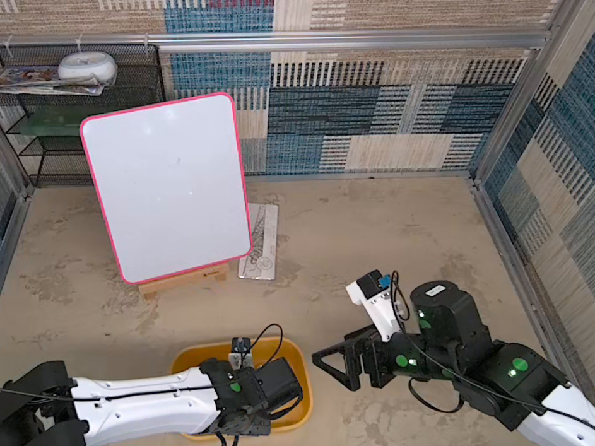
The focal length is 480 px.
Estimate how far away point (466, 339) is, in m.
0.55
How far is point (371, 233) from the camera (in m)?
1.12
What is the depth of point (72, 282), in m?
1.04
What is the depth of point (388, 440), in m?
0.83
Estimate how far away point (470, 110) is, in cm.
112.3
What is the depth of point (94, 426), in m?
0.45
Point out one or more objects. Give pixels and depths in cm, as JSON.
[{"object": "magazine on shelf", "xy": [15, 81], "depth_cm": 92.5}, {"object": "pink framed whiteboard", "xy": [176, 168], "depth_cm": 89.4}, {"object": "white round device", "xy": [95, 67], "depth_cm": 90.1}, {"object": "white ruler package", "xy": [259, 263], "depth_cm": 105.6}, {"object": "black wire shelf rack", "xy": [41, 95], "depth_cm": 81.5}]
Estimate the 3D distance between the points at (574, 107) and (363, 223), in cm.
46.7
